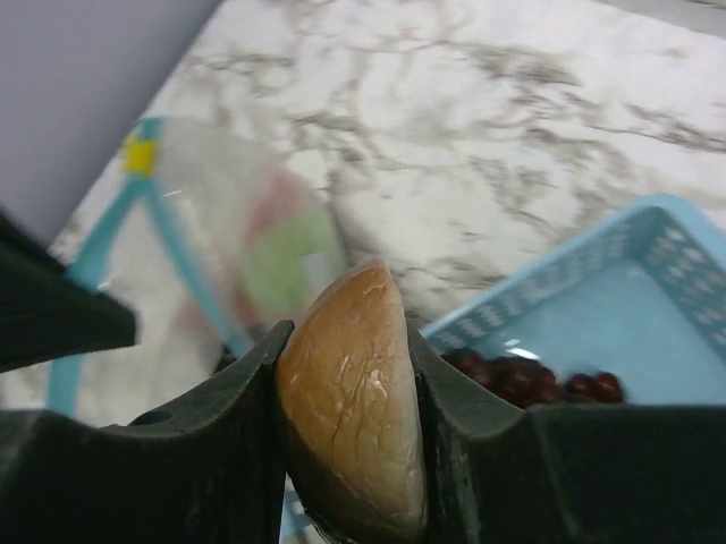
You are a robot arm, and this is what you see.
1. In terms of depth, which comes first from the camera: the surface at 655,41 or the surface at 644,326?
the surface at 644,326
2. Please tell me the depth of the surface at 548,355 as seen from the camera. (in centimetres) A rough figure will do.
31 cm
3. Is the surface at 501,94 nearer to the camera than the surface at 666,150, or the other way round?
the surface at 666,150
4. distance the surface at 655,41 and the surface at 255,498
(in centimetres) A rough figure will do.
42 cm
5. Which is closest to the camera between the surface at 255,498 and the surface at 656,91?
the surface at 255,498
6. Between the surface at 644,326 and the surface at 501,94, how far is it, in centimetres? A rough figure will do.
22 cm
